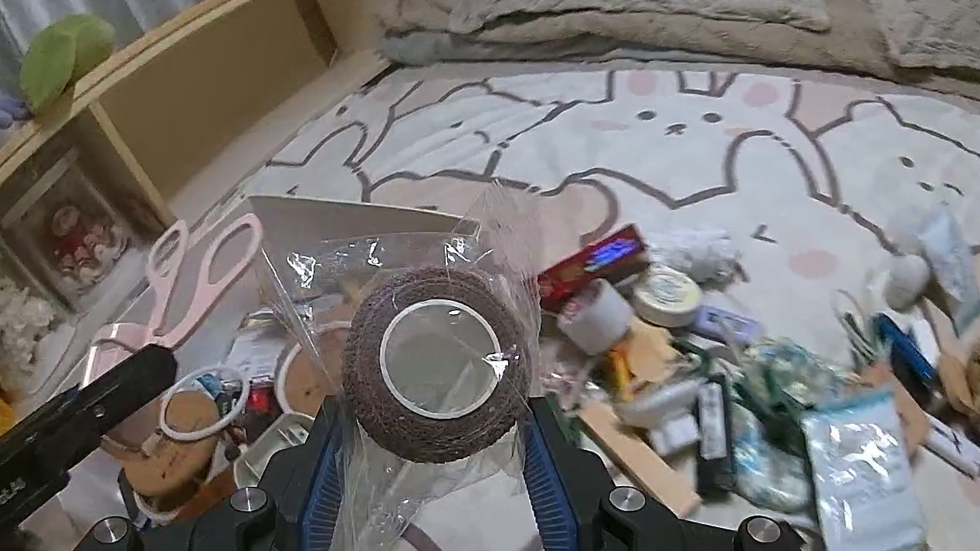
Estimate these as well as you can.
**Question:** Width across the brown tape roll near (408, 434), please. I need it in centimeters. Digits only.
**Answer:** 4.3

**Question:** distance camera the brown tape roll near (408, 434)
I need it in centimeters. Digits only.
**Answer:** 10.3

